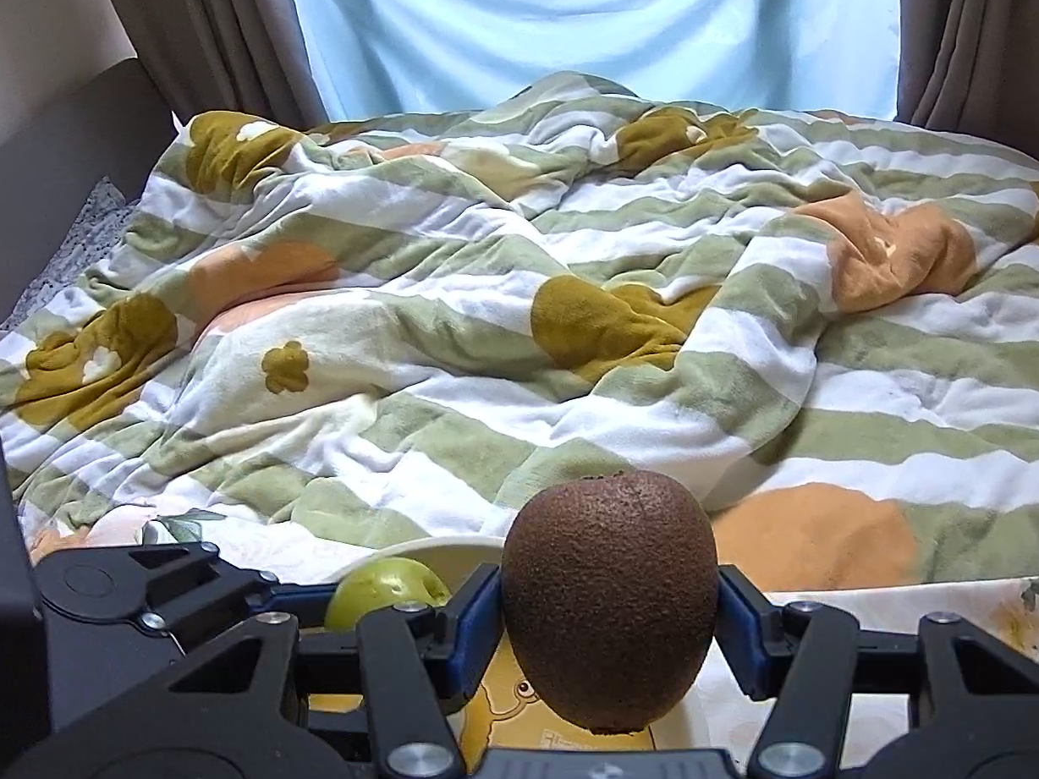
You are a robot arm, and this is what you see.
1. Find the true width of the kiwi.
4.1 cm
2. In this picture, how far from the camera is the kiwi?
11.2 cm
